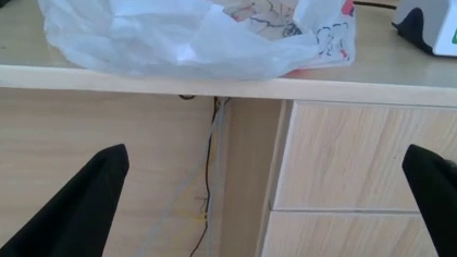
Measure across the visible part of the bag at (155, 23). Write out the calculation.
Actual span ≈ 29.1 cm
Opposite edges: (45, 23), (355, 23)
Span in the image = 355 − 45 = 310 px
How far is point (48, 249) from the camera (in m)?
0.09
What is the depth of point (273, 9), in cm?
43.9
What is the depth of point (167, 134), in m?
0.84
